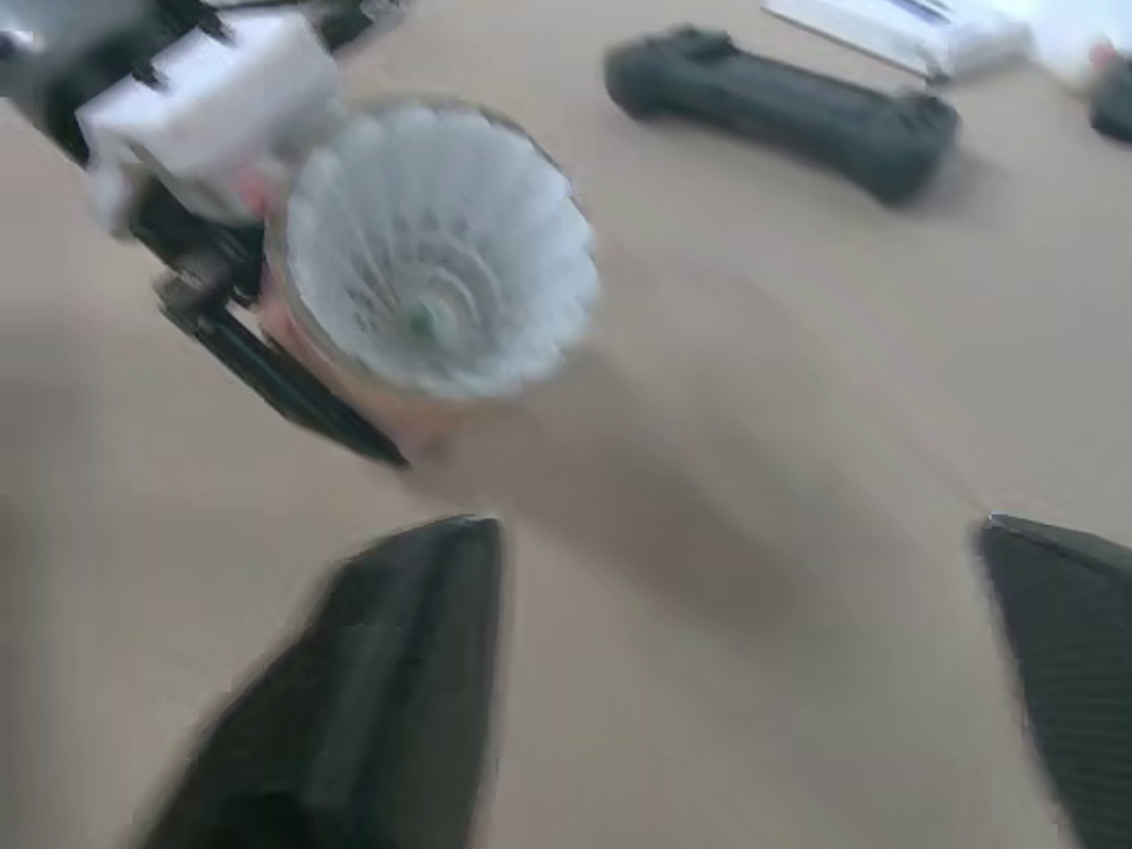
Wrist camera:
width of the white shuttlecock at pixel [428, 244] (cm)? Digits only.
7.1
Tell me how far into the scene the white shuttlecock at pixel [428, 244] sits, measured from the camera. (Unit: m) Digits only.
0.199
